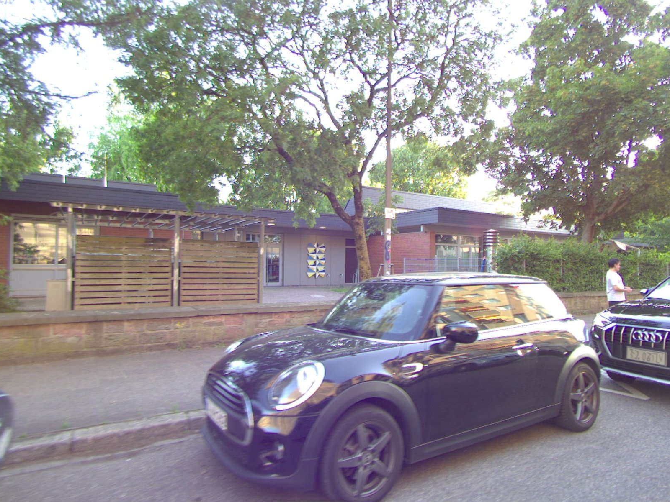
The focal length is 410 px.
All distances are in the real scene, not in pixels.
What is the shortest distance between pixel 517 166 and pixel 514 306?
16832 mm

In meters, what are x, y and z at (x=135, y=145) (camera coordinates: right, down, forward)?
(-4.62, -2.34, 9.34)

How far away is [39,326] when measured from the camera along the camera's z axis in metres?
5.35

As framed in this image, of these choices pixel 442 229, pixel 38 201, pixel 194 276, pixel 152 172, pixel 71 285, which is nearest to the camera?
pixel 71 285

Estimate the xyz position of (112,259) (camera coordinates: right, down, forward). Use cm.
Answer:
(-446, 16, 802)

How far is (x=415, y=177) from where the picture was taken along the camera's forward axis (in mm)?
64620

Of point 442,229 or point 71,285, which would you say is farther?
point 442,229

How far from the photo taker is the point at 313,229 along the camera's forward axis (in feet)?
75.5

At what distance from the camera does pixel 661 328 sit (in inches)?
185

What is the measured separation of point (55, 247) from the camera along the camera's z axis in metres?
14.4

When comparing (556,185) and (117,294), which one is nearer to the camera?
(117,294)

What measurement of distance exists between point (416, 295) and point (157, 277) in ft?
22.3

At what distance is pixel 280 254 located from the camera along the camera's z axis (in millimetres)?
21874

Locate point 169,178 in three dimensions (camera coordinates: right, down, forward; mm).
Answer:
(-3488, -1480, 8509)

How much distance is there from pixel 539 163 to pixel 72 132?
17791 millimetres

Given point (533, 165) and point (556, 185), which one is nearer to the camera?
point (556, 185)

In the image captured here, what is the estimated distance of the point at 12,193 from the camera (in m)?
12.8

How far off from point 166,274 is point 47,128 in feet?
11.0

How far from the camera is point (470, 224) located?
22.0 metres

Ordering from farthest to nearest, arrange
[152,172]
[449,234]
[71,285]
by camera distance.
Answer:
[449,234] > [152,172] > [71,285]

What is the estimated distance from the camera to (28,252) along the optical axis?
638 inches

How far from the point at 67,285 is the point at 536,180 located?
17.2 metres

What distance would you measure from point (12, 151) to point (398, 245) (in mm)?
16536
